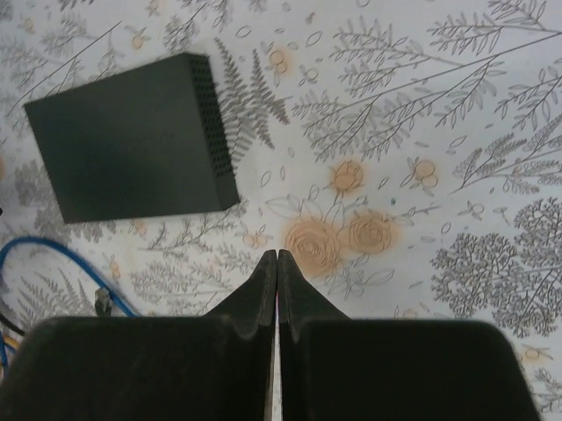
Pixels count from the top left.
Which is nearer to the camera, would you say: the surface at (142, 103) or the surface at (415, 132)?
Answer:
The surface at (415, 132)
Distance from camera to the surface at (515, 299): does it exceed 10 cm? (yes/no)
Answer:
Yes
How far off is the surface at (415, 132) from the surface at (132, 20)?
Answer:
About 20 cm
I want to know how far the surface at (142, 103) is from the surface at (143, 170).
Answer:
About 4 cm
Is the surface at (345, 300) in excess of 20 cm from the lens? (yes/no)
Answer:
Yes
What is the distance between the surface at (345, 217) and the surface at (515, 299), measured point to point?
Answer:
About 11 cm
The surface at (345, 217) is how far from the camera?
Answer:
About 22 cm
